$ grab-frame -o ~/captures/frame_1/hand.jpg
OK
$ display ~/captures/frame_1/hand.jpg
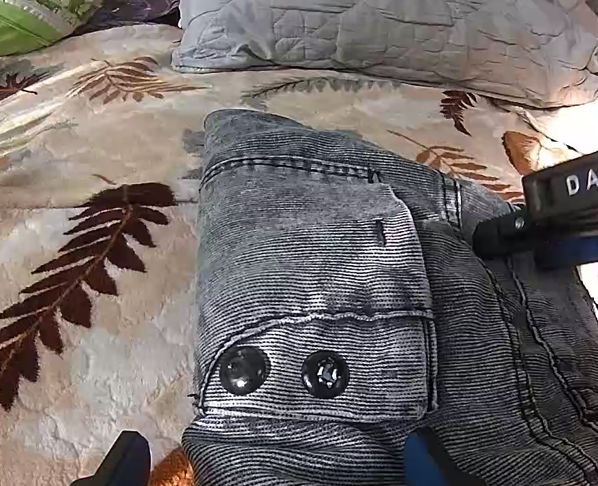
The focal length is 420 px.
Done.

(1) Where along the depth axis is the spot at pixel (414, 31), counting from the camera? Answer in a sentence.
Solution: In this image, the depth of the spot at pixel (414, 31) is roughly 46.9 cm.
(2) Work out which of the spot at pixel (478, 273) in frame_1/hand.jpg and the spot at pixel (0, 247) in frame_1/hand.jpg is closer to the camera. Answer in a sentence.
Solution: The spot at pixel (478, 273) in frame_1/hand.jpg and the spot at pixel (0, 247) in frame_1/hand.jpg differ in depth, and the closer of them is the spot at pixel (478, 273) in frame_1/hand.jpg.
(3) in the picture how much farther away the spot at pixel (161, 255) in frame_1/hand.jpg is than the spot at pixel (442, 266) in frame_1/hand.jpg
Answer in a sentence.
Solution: From the camera, the spot at pixel (161, 255) in frame_1/hand.jpg is more distant than the spot at pixel (442, 266) in frame_1/hand.jpg by 5.4 cm.
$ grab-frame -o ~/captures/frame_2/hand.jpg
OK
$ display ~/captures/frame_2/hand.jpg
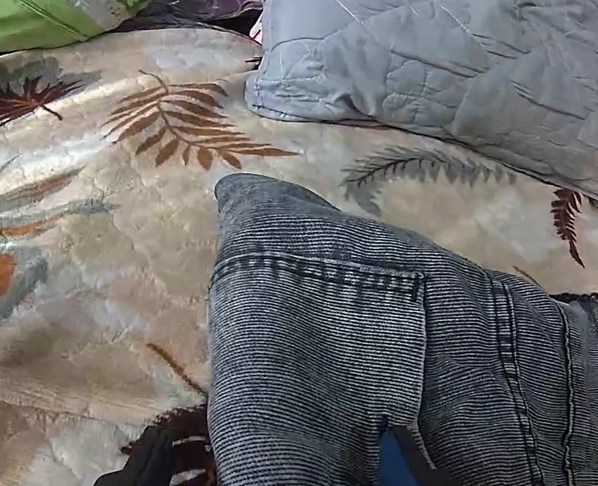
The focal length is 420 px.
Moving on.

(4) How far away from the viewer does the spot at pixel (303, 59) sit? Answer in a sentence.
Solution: The range from the camera to the spot at pixel (303, 59) is 35.6 cm.
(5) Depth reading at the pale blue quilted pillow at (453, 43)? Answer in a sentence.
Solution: In this image, the depth of the pale blue quilted pillow at (453, 43) is roughly 34.5 cm.
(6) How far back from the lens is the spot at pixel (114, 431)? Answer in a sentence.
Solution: Measured from the camera, the spot at pixel (114, 431) is 13.5 cm away.
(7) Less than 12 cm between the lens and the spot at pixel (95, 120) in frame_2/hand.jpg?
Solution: no
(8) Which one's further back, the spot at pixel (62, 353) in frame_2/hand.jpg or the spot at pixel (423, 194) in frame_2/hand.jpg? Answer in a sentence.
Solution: From the camera's viewpoint, the farther of the spot at pixel (62, 353) in frame_2/hand.jpg and the spot at pixel (423, 194) in frame_2/hand.jpg is the spot at pixel (423, 194) in frame_2/hand.jpg.
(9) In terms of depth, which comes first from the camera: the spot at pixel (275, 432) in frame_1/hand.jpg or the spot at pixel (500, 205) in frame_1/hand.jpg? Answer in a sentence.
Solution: When the spot at pixel (275, 432) in frame_1/hand.jpg and the spot at pixel (500, 205) in frame_1/hand.jpg are compared by distance to the camera, the closer is the spot at pixel (275, 432) in frame_1/hand.jpg.
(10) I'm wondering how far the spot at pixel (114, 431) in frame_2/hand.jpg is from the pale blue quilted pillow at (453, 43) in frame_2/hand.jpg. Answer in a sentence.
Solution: Going straight from the pale blue quilted pillow at (453, 43) in frame_2/hand.jpg to the spot at pixel (114, 431) in frame_2/hand.jpg covers 39.9 cm.
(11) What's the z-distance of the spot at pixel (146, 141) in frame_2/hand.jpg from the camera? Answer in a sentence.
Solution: The distance between the camera and the spot at pixel (146, 141) in frame_2/hand.jpg comes out to 28.0 cm.
